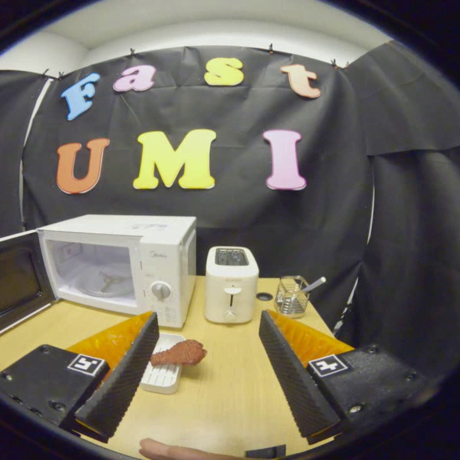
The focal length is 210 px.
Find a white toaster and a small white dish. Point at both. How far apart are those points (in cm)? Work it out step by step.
White toaster: at (230, 284), depth ~ 44.7 cm
Small white dish: at (163, 379), depth ~ 25.4 cm
Offset across the image ~ 19.1 cm
Depth offset = 44.7 - 25.4 = 19.3 cm
Distance = sqrt(offset across the image**2 + depth offset**2) = sqrt(19.1**2 + 19.3**2) = 27.2 cm
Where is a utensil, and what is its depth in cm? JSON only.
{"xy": [292, 296], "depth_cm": 48.0}
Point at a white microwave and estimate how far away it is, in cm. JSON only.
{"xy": [160, 255], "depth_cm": 39.0}
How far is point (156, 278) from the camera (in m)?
0.402
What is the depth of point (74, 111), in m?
0.722
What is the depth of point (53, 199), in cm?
79.5
